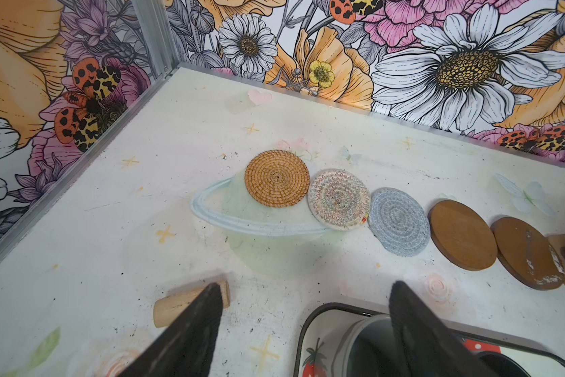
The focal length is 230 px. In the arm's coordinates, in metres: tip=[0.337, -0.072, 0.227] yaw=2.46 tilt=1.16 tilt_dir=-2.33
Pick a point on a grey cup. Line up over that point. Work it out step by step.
Grey cup: pixel (370, 347)
Spot straight below the gripper: (273, 342)
Error right in the picture ≈ 0.105 m
Error up in the picture ≈ -0.005 m
Picture right, in the arm's axes = (cos(yaw), sin(yaw)) = (cos(2.46), sin(2.46)) = (-0.777, 0.630)
Picture up, in the arm's axes = (-sin(yaw), cos(yaw)) = (-0.630, -0.777)
Move = error right · picture right + error up · picture up = 0.105 · (-0.777, 0.630) + (-0.005) · (-0.630, -0.777) = (-0.078, 0.070) m
Goal = tip + move = (0.337, -0.072) + (-0.078, 0.070) = (0.259, -0.002) m
Distance to move = √((-0.078)² + 0.070²) = 0.105 m
Already lined up (within 0.02 m)? 0.105 ≥ 0.02, so no
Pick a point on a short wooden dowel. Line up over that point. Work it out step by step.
Short wooden dowel: pixel (170, 308)
Spot straight below the gripper: (273, 342)
Error right in the picture ≈ -0.110 m
Error up in the picture ≈ 0.025 m
Picture right, in the arm's axes = (cos(yaw), sin(yaw)) = (cos(2.46), sin(2.46)) = (-0.777, 0.630)
Picture up, in the arm's axes = (-sin(yaw), cos(yaw)) = (-0.630, -0.777)
Move = error right · picture right + error up · picture up = -0.110 · (-0.777, 0.630) + 0.025 · (-0.630, -0.777) = (0.070, -0.089) m
Goal = tip + move = (0.337, -0.072) + (0.070, -0.089) = (0.407, -0.161) m
Distance to move = √(0.070² + (-0.089)²) = 0.113 m
Already lined up (within 0.02 m)? 0.113 ≥ 0.02, so no
